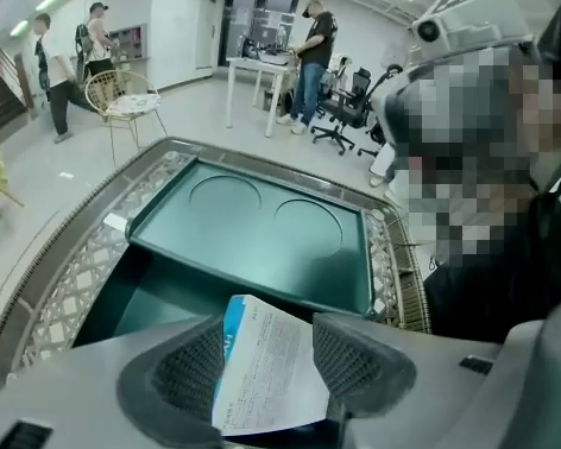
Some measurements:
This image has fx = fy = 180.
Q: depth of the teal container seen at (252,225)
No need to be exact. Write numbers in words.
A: seven inches
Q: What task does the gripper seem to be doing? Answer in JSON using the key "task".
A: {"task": "holding a white box with printed text, either picking it up from or placing it into a green container"}
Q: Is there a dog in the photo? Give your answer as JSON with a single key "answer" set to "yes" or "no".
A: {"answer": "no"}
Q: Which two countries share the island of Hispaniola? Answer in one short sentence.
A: Haiti and the Dominican Republic share the island of Hispaniola.
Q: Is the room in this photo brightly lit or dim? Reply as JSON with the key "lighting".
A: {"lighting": "brightly lit"}
